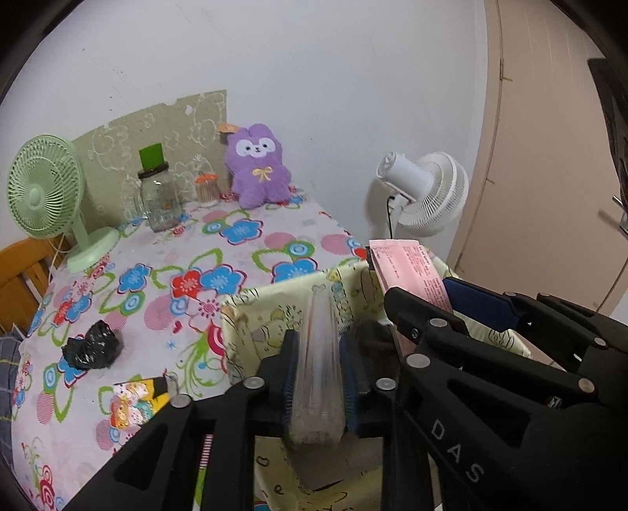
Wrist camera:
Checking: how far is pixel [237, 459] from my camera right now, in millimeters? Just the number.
44

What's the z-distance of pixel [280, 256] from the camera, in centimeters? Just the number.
37.0

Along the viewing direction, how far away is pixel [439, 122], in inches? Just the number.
27.8

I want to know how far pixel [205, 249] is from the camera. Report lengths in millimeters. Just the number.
384

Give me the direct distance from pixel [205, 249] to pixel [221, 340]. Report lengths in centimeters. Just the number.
19.6

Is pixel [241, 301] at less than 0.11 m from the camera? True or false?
False

